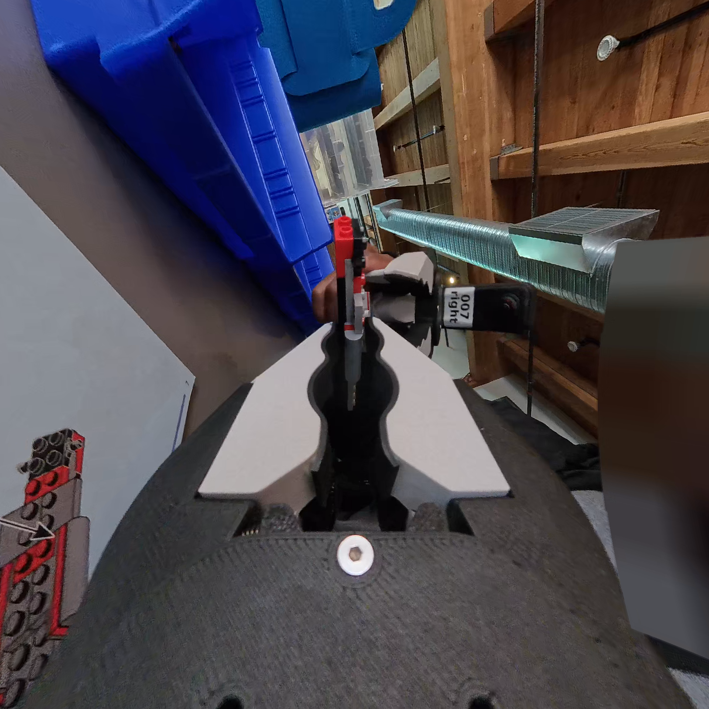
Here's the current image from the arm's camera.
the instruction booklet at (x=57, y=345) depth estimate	8.5 cm
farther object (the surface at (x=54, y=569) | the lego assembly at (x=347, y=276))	the lego assembly at (x=347, y=276)
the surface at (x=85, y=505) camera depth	7.8 cm
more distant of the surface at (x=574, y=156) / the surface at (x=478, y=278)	the surface at (x=478, y=278)
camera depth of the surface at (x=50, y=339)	8.3 cm
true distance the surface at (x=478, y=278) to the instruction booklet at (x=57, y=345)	442.2 cm
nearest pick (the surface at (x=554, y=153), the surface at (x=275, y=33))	the surface at (x=275, y=33)
